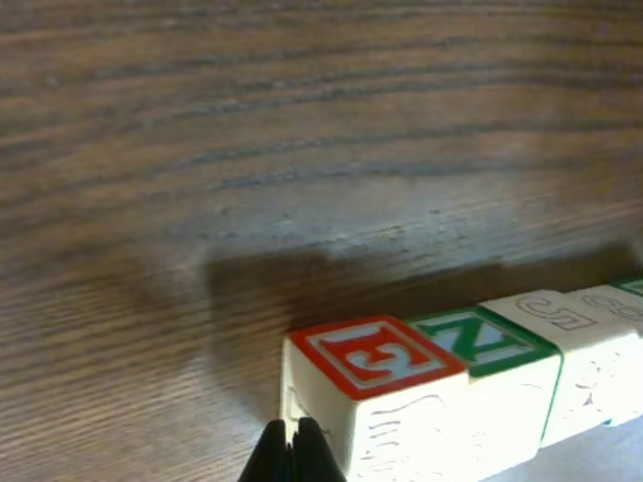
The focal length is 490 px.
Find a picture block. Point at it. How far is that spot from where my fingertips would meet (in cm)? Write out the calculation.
Where the fingertips would meet: pixel (292, 445), depth ~ 9.5 cm
Picture block: pixel (374, 381), depth ~ 9.5 cm
Ahead = object depth - fingertip depth = 9.5 - 9.5 = 0.0 cm
Right of the fingertips ~ 1.6 cm
Down from the fingertips ~ -1.2 cm
Total distance = sqrt(ahead**2 + right**2 + down**2) = sqrt(0.0**2 + 1.6**2 + (-1.2)**2) = 2.0 cm
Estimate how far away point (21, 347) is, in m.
0.089
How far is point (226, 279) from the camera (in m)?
0.103
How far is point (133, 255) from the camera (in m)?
0.092
